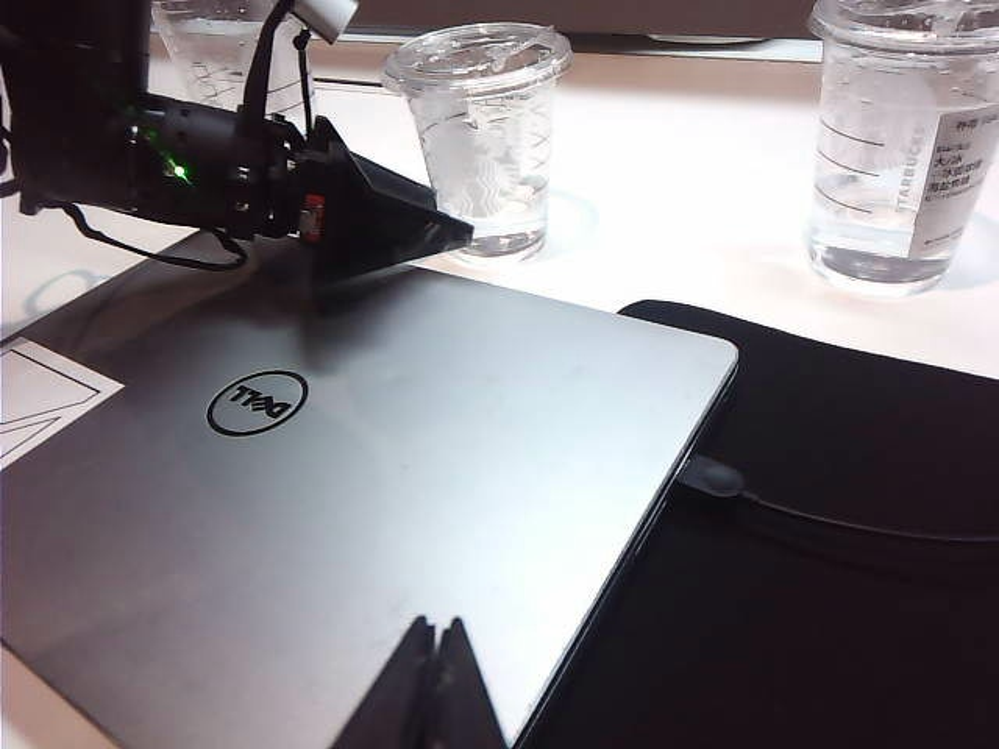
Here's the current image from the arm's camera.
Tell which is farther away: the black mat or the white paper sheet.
The white paper sheet.

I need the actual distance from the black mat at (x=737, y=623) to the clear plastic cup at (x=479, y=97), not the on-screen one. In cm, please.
25.1 centimetres.

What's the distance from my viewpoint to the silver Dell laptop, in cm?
25.0 centimetres.

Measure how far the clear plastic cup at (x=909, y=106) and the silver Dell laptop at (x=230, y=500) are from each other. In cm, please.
30.2 centimetres.

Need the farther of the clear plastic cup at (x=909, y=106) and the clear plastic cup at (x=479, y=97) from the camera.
The clear plastic cup at (x=479, y=97).

